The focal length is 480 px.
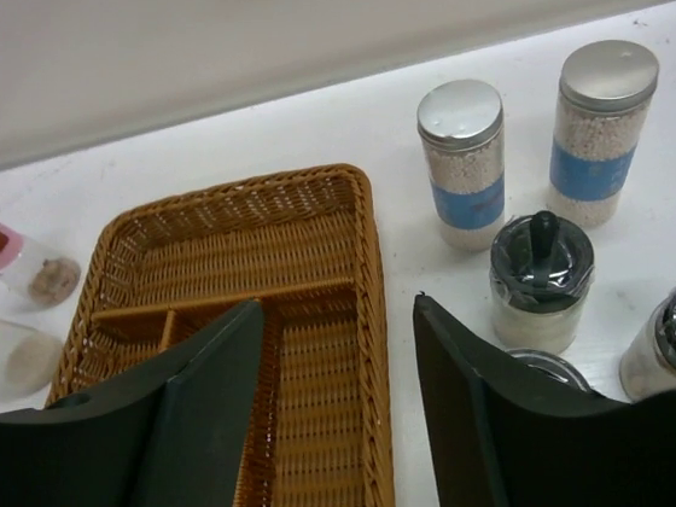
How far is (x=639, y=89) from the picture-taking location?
287mm

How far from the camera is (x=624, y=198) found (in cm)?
41.2

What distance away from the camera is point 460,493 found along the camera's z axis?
0.090 m

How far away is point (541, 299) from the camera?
0.287m

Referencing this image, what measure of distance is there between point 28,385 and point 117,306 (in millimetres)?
124

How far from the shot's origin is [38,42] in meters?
0.589

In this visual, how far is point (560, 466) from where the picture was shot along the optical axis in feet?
0.166

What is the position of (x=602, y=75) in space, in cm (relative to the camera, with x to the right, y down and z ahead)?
(17.3, -11.7, 30.1)

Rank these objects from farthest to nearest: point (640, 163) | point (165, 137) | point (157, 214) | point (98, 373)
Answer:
1. point (165, 137)
2. point (157, 214)
3. point (98, 373)
4. point (640, 163)

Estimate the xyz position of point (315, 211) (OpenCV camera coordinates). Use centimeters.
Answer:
(-2.3, -4.3, 48.7)

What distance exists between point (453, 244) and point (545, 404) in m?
0.374

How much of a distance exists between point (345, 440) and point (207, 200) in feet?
0.878

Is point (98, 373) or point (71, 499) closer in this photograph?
point (71, 499)

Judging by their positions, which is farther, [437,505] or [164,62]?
[164,62]

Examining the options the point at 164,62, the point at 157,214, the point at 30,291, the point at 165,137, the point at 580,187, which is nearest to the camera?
the point at 580,187

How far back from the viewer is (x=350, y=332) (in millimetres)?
419

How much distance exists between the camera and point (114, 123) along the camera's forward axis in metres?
0.705

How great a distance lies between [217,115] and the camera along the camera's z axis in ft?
2.138

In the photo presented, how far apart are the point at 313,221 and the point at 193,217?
0.420ft

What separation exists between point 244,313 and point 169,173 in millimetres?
537

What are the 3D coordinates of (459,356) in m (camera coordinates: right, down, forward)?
(0.024, 0.021, 0.094)

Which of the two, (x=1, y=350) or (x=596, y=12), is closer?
(x=1, y=350)

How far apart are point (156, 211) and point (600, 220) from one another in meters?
0.427
